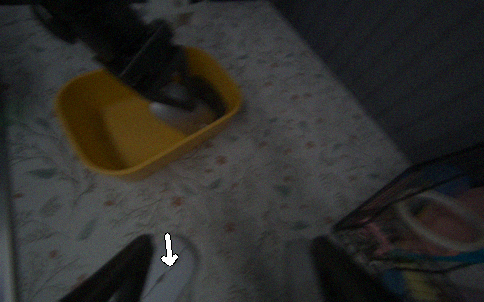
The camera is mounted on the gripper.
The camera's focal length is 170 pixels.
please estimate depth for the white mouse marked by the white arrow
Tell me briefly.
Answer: About 20.7 cm from the camera.
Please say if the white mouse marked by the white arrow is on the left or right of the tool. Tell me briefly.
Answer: left
